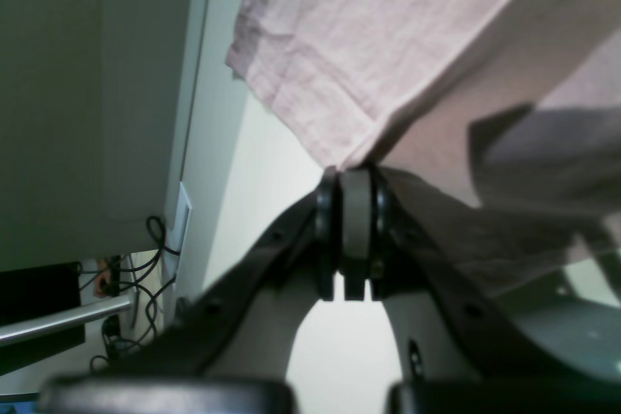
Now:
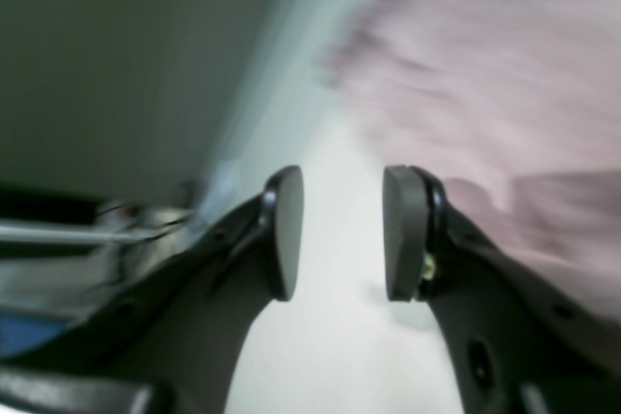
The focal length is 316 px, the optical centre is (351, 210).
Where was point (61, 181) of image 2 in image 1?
[40, 250]
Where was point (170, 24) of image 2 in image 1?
[92, 77]
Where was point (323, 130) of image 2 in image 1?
[245, 110]
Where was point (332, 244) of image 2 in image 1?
[278, 186]
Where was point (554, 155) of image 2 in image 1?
[367, 45]
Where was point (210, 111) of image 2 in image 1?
[153, 142]
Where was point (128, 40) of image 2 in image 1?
[60, 101]
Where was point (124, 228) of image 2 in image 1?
[112, 294]
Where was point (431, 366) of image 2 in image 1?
hidden
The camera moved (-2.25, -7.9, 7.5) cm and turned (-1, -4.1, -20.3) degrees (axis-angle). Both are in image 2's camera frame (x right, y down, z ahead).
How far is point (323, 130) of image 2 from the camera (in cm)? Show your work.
Match in image 1: (245, 110)
Lens distortion: small
Without the rotation = (245, 110) rotated by (1, 4.1, 20.3) degrees = (310, 79)
Shift in y = 79 - 130 = -51 px
Pixels from centre = 79 - 210 = -131 px
Depth = (focal length * move down - pixels from centre * move ahead) / shift = (316 * (-7.9) - (-131) * 7.5) / (-51) = (-2496.4 - (-982.5)) / (-51) = -1513.9 / (-51) = 29.7 cm
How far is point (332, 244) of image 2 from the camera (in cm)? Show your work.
Match in image 1: (278, 186)
Lens distortion: small
Without the rotation = (278, 186) rotated by (1, 4.1, 20.3) degrees = (314, 161)
Shift in y = 161 - 244 = -83 px
Pixels from centre = 161 - 210 = -49 px
Depth = (focal length * move down - pixels from centre * move ahead) / shift = (316 * (-7.9) - (-49) * 7.5) / (-83) = (-2496.4 - (-367.5)) / (-83) = -2128.9 / (-83) = 25.6 cm
